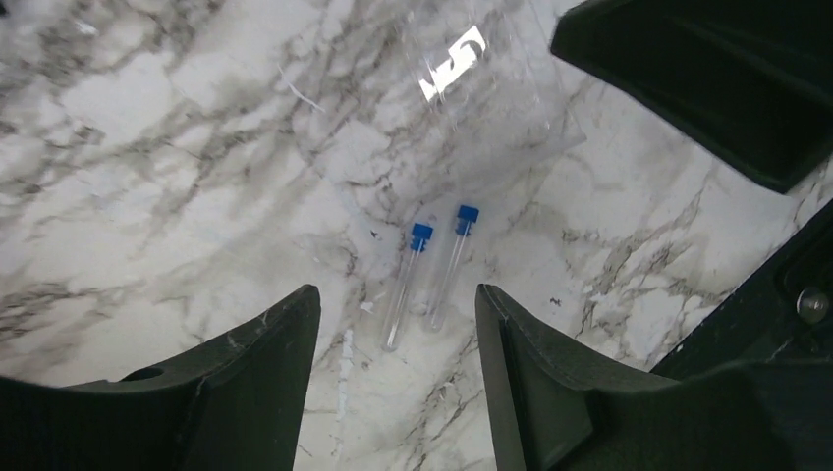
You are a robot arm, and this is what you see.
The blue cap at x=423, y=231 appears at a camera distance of 26.9 centimeters.
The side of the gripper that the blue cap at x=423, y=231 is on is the right.
